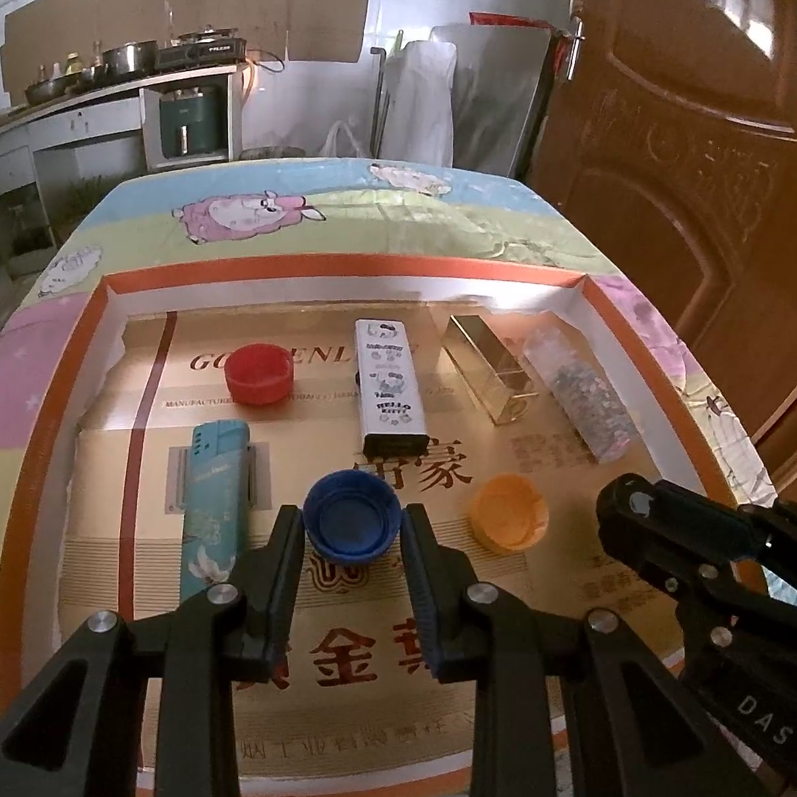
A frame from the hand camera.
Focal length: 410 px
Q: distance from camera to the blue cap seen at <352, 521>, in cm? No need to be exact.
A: 12 centimeters
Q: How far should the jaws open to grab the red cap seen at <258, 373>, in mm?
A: 29 millimeters
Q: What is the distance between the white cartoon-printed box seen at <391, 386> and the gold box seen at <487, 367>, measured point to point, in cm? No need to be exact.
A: 5 centimeters
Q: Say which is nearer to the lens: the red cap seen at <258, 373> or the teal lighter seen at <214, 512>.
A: The teal lighter
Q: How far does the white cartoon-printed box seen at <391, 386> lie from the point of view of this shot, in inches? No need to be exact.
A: 7 inches
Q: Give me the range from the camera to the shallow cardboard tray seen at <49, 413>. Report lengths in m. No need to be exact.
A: 0.13 meters
